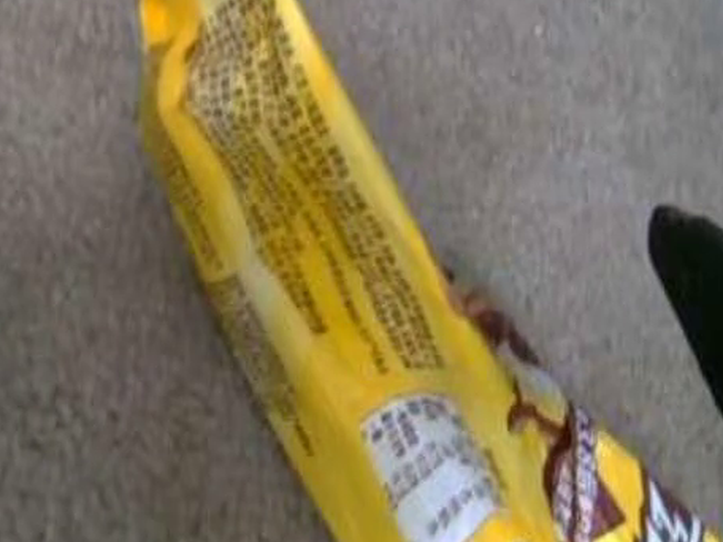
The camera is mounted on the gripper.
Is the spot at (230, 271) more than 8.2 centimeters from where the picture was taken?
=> Yep.
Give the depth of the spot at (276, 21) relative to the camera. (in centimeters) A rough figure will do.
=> 12 centimeters.
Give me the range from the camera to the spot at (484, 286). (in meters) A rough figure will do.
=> 0.21 meters.
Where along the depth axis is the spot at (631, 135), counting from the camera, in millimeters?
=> 255 millimeters.
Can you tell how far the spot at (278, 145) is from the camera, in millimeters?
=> 135 millimeters.
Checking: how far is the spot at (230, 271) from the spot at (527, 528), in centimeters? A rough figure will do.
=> 8 centimeters.
